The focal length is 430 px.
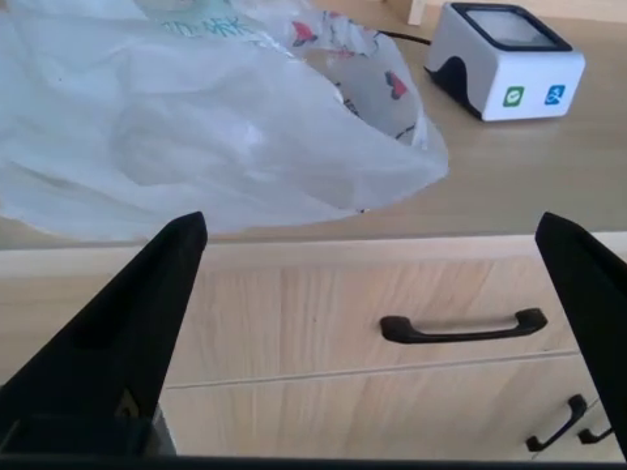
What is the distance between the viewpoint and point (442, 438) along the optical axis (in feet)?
1.42

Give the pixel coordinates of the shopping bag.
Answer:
(187, 124)

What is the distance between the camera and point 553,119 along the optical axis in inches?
14.19

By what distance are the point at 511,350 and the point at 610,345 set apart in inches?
10.36

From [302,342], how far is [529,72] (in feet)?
0.89

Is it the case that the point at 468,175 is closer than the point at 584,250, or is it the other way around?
the point at 584,250

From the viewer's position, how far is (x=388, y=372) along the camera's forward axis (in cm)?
32.0

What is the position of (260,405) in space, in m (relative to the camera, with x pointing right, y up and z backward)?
(-0.040, -0.131, -0.328)

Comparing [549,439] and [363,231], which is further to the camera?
[549,439]

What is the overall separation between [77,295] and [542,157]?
32.2 cm

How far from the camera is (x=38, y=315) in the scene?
0.794 feet

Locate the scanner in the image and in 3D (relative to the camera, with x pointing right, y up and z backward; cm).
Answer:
(499,59), at (14.3, 13.5, -31.9)

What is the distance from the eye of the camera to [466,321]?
295 mm

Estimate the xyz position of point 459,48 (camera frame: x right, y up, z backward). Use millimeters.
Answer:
(125, 160, -361)

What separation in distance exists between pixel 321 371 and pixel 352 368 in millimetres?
22

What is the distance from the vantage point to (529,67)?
1.066ft

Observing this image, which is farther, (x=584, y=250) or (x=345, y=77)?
(x=345, y=77)

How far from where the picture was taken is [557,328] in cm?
31.5

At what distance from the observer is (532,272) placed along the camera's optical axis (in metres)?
0.27
